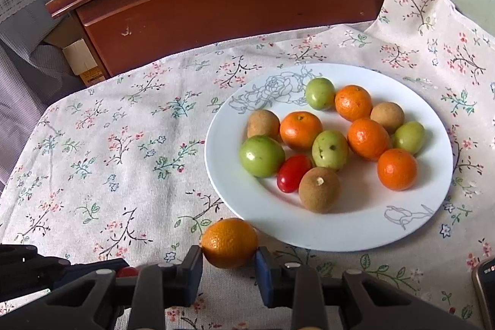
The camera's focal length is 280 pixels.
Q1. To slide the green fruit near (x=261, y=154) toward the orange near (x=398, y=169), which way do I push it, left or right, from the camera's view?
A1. right

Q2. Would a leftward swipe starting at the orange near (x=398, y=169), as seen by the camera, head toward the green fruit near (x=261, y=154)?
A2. yes

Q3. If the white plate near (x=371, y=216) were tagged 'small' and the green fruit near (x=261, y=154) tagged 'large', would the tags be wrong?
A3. yes

